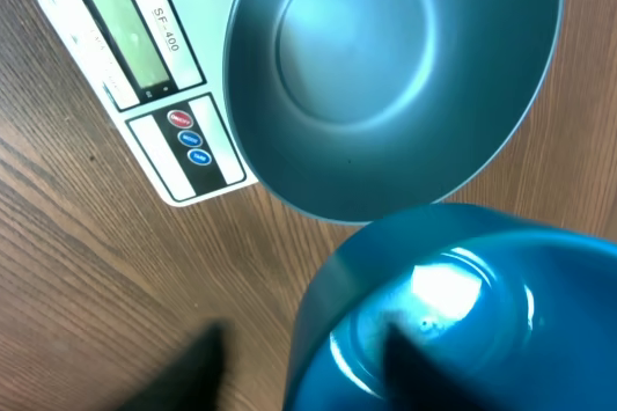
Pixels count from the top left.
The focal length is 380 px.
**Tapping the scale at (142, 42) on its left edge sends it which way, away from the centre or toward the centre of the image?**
Toward the centre.

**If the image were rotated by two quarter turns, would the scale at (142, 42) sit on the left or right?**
Right.

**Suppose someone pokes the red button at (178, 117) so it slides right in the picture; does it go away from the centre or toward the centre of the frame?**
Toward the centre.

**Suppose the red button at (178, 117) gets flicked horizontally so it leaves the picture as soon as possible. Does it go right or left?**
Left.

